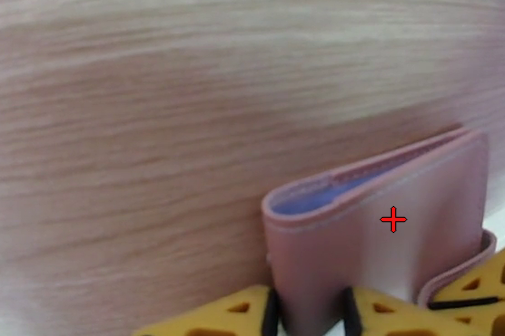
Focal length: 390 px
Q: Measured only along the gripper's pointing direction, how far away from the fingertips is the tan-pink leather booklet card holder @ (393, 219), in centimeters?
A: 1.1
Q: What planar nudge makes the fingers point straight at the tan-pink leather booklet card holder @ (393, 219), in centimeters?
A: 2.0 to the right, 1.9 up
